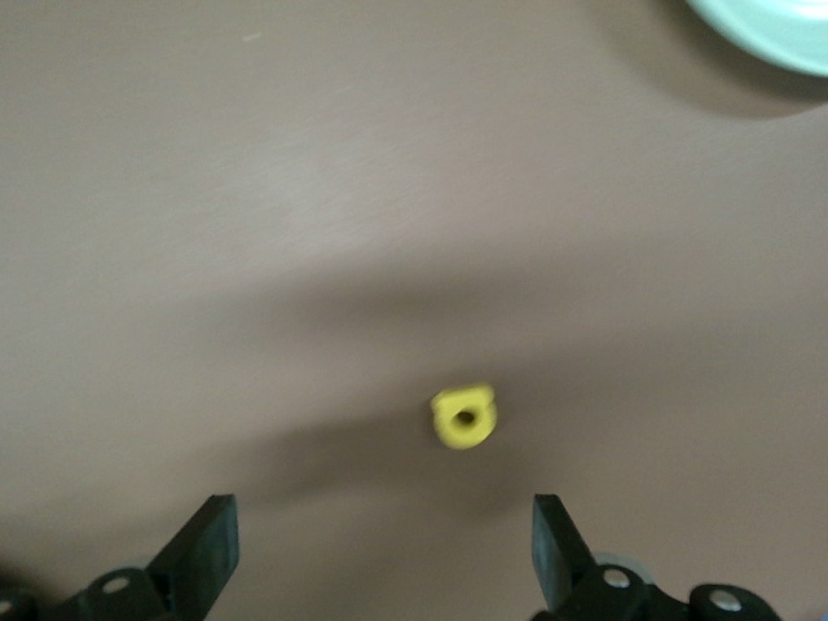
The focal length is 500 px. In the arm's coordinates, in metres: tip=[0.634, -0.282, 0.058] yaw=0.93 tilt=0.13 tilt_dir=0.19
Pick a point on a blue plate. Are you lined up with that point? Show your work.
Blue plate: pixel (780, 31)
Spot straight below the gripper: (381, 428)
Gap right in the image: about 0.169 m
Gap up in the image: about 0.165 m
Image right, in the arm's axes = (cos(yaw), sin(yaw)) = (cos(0.93), sin(0.93)) = (0.598, 0.802)
Image up, in the arm's axes = (-sin(yaw), cos(yaw)) = (-0.802, 0.598)
Move = gap right * image right + gap up * image up = 0.169 * (0.598, 0.802) + 0.165 * (-0.802, 0.598) = (-0.031, 0.234) m
Goal = tip + move = (0.634, -0.282) + (-0.031, 0.234) = (0.603, -0.048) m
Length of the move = sqrt((-0.031)^2 + 0.234^2) = 0.236 m
Lined up (within 0.02 m)? 0.236 >= 0.02, so no
